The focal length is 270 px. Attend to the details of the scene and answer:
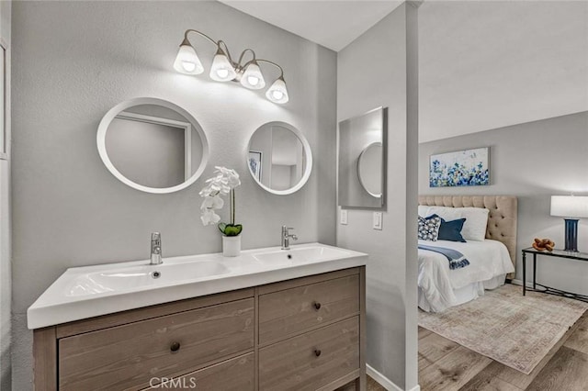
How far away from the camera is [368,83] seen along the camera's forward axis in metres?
1.95

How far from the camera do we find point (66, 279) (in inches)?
45.7

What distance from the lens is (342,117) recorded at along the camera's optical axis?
2.18m

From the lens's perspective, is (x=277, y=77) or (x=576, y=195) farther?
(x=576, y=195)

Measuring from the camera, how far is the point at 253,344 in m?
1.25

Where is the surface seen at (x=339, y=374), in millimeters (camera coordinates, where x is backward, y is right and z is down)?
(-1523, 253, 998)

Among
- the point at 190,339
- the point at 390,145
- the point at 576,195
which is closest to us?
the point at 190,339

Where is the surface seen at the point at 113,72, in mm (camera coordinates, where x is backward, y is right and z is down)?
(-1417, -933, -638)

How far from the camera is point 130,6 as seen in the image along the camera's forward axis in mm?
1469

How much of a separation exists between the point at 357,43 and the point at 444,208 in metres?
3.37

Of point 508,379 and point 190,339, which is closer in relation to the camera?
point 190,339

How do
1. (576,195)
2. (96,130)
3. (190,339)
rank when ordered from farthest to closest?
(576,195), (96,130), (190,339)

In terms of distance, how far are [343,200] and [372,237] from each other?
38cm

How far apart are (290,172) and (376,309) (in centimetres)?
114

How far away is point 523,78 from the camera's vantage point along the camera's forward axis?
2611 millimetres

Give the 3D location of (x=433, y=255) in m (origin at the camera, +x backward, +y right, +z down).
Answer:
(-2.90, 1.47, 0.64)

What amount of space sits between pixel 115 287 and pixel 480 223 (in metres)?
4.46

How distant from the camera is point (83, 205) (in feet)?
4.39

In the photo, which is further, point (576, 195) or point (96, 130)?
point (576, 195)

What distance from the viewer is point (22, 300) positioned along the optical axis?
1222 millimetres

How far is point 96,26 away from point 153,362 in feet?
5.25

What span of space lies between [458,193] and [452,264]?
2143 mm

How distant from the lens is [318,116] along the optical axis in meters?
2.14
